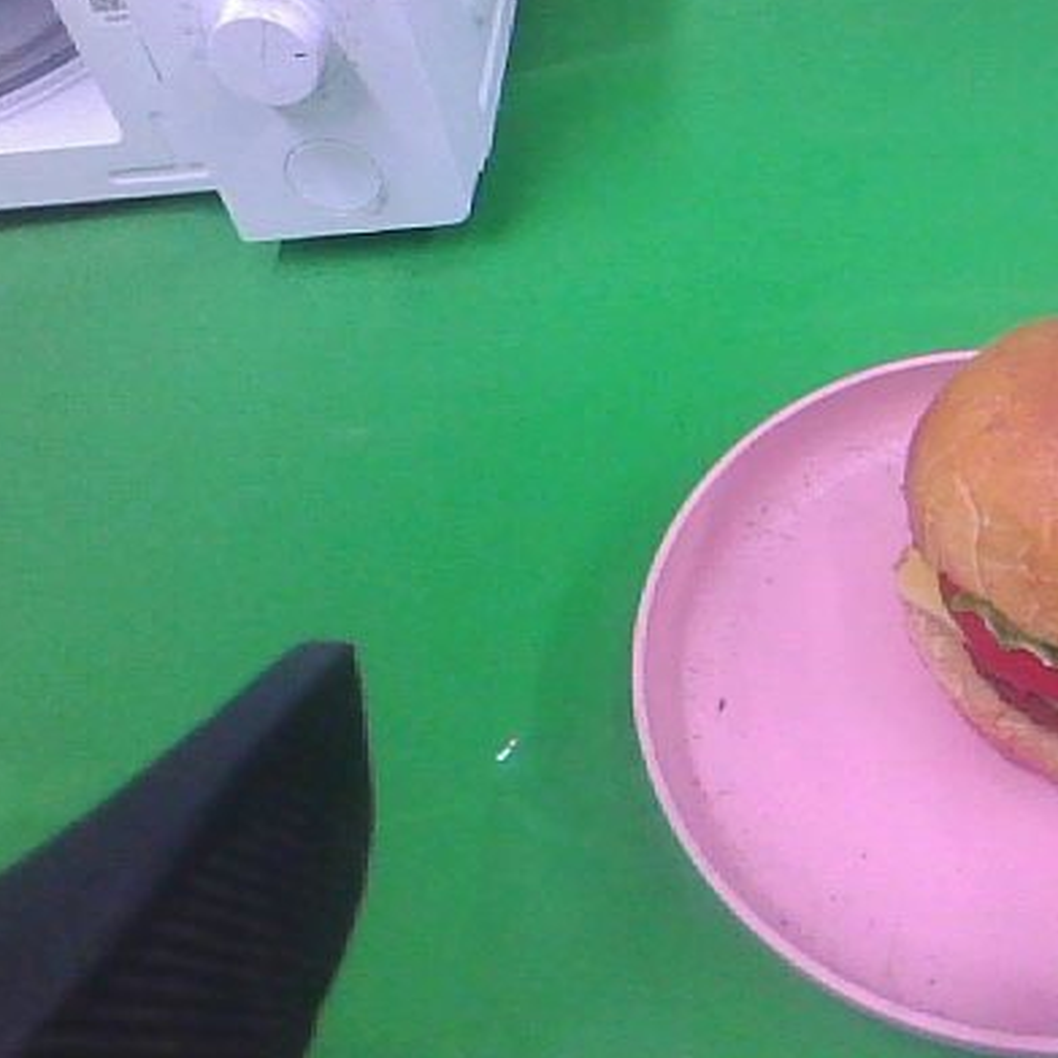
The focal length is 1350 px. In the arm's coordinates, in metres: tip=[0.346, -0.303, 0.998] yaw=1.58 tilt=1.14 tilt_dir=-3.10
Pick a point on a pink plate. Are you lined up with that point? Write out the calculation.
Pink plate: pixel (796, 764)
Spot straight below the gripper: below the picture
Gap right in the picture ≈ 0.014 m
Gap up in the picture ≈ 0.125 m
Picture right, in the arm's axes = (cos(yaw), sin(yaw)) = (cos(1.58), sin(1.58)) = (-0.009, 1.000)
Picture up, in the arm's axes = (-sin(yaw), cos(yaw)) = (-1.000, -0.009)
Move = gap right · picture right + gap up · picture up = 0.014 · (-0.009, 1.000) + 0.125 · (-1.000, -0.009) = (-0.125, 0.013) m
New position = tip + move = (0.346, -0.303) + (-0.125, 0.013) = (0.221, -0.290) m
Length of the move = √((-0.125)² + 0.013²) = 0.126 m
Lined up (within 0.02 m)? 0.126 ≥ 0.02, so no
